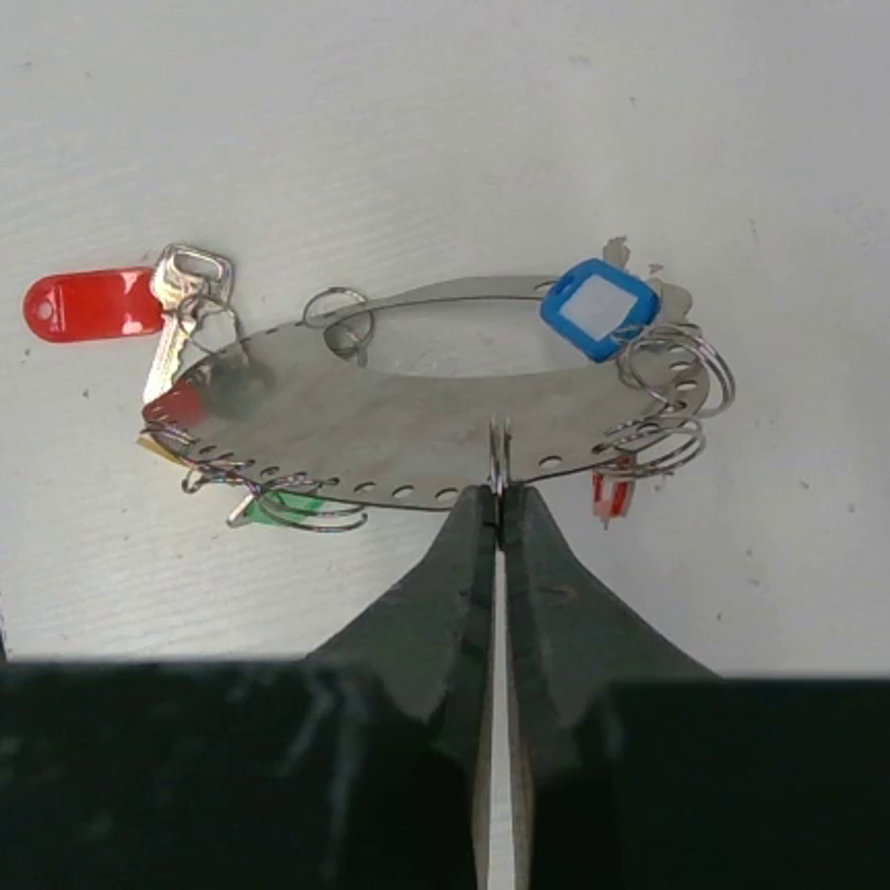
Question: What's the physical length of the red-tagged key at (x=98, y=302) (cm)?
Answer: About 4.4 cm.

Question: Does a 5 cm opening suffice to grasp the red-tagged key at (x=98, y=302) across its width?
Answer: yep

